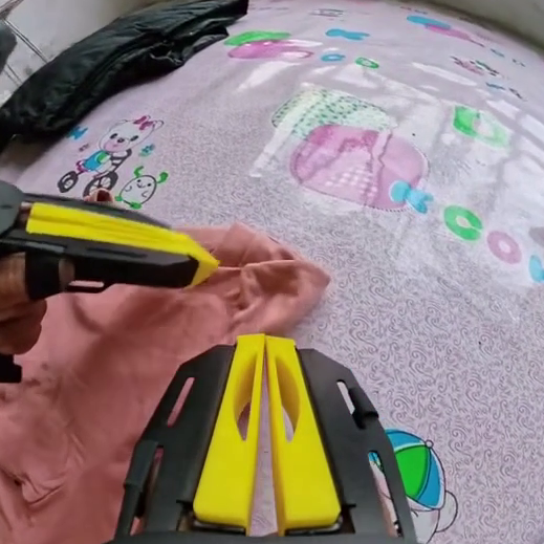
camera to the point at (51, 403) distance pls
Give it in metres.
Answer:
0.151 metres
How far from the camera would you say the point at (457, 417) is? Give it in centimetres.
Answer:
14.1 centimetres
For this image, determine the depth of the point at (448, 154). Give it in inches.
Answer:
10.1 inches
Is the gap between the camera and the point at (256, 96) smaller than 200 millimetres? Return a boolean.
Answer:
false
